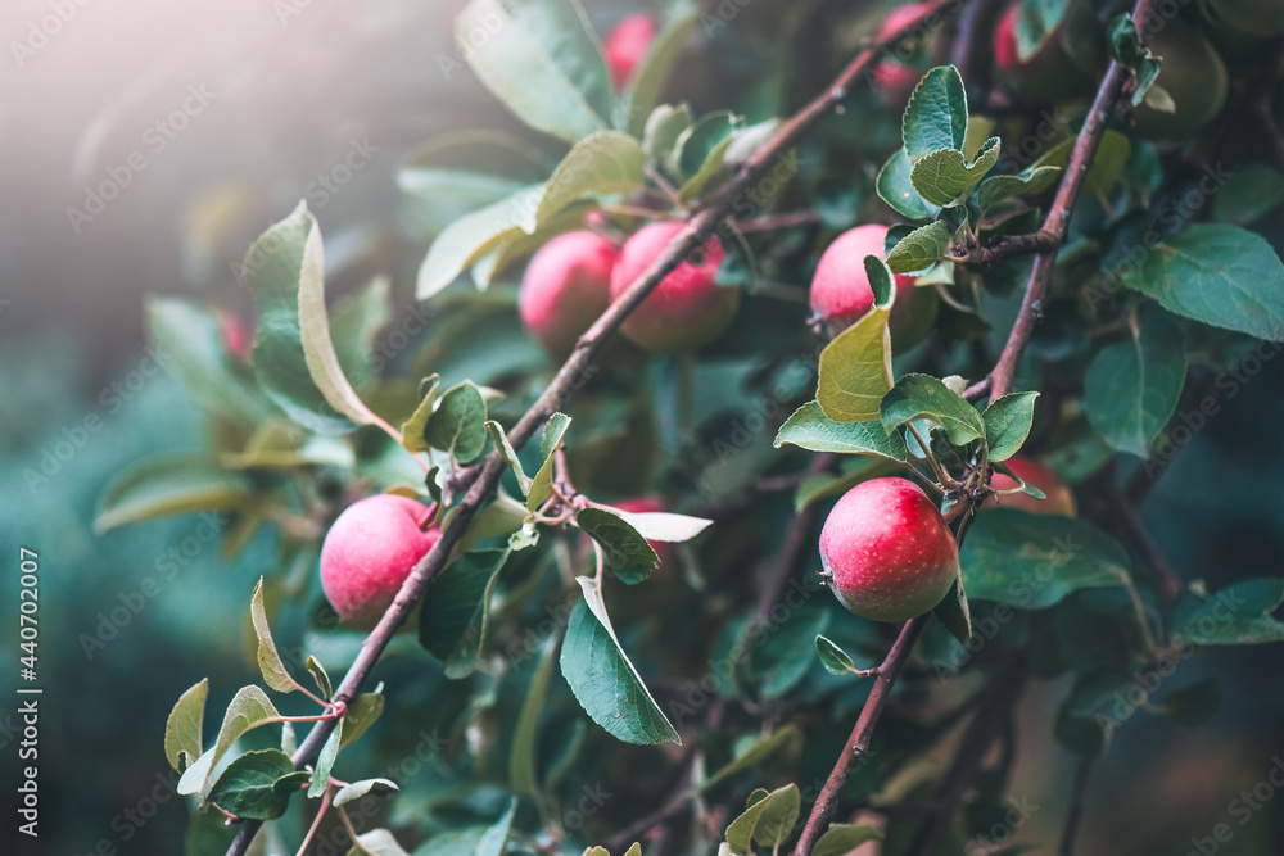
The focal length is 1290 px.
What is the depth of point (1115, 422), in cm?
53.9
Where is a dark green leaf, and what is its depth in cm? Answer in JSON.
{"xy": [1036, 558], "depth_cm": 54.3}
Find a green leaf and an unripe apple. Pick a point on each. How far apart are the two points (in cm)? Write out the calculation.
Green leaf: pixel (298, 327), depth ≈ 56.3 cm
Unripe apple: pixel (887, 551), depth ≈ 43.9 cm
Difference across the image ≈ 24.8 cm
Depth difference = 56.3 - 43.9 = 12.4 cm
Straight-line distance = sqrt(difference across the image^2 + depth difference^2) = sqrt(24.8^2 + 12.4^2) = 27.7 cm
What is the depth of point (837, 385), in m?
0.440
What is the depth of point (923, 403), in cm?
43.6
